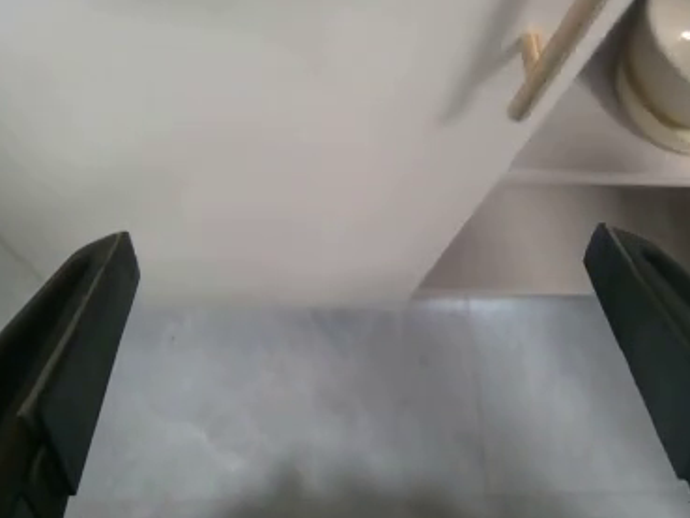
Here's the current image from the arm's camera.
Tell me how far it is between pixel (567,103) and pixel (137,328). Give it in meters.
0.578 meters
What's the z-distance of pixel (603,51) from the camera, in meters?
0.552 meters
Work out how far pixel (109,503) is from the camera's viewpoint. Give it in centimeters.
72.0 centimeters
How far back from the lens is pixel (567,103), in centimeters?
52.5 centimeters
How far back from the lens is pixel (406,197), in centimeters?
43.4 centimeters
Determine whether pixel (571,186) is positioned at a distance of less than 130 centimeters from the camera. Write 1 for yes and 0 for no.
1
